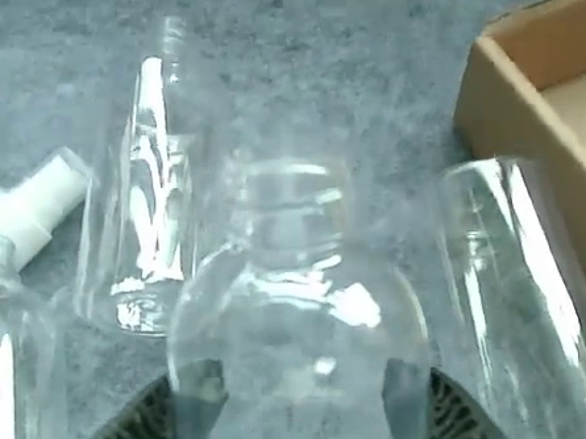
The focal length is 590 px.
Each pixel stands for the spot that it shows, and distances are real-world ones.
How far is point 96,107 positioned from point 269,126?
0.060 metres

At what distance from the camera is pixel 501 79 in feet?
0.576

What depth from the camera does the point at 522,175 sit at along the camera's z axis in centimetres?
16.3

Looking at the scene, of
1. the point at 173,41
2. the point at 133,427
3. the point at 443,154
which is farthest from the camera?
the point at 173,41

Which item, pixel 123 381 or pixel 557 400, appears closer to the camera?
pixel 557 400

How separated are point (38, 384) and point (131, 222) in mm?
52

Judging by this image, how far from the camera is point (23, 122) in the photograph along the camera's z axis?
0.205m

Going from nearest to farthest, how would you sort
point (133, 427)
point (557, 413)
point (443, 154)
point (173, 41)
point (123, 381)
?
point (133, 427) → point (557, 413) → point (123, 381) → point (443, 154) → point (173, 41)

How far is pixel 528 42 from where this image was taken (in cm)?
19.2

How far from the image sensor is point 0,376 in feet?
0.519

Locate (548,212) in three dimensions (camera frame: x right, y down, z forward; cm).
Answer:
(6.8, -0.2, 15.9)

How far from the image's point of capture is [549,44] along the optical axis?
0.647ft

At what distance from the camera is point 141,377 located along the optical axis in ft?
0.545

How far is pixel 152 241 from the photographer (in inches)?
6.93

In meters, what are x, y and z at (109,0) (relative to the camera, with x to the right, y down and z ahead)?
(-0.069, -0.083, 0.232)

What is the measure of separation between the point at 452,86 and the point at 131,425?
16.6cm

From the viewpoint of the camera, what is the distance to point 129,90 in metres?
0.212

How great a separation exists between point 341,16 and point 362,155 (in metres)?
0.063

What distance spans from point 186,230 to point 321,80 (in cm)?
7.9

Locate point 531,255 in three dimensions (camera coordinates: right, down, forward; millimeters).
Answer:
(61, 9, 152)

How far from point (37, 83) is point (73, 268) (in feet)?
0.243

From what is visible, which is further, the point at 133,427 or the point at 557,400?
the point at 557,400

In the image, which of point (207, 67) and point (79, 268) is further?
point (207, 67)
